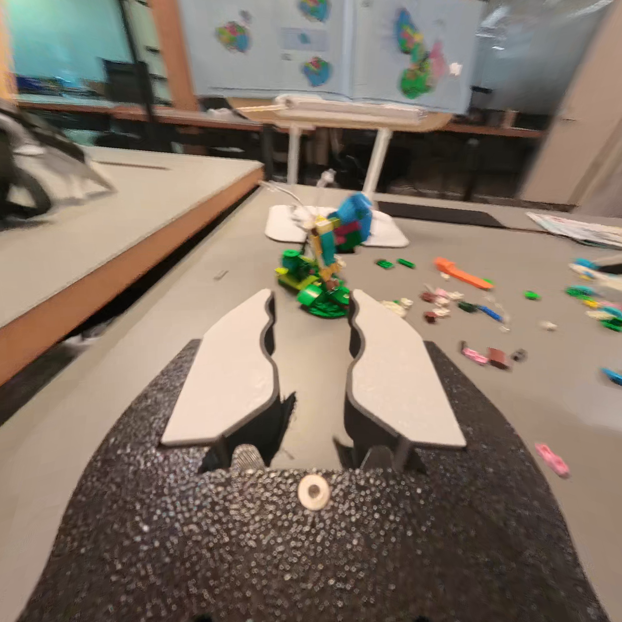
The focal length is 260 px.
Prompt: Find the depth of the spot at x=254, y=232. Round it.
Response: 16 in

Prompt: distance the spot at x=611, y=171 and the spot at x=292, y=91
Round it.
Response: 196 in

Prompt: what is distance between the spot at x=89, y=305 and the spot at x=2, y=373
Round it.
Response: 3 in

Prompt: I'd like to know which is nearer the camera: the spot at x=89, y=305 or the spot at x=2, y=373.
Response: the spot at x=2, y=373

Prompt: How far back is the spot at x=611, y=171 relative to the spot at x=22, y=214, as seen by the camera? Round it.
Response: 117 in

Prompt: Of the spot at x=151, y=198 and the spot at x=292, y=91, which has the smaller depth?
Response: the spot at x=292, y=91

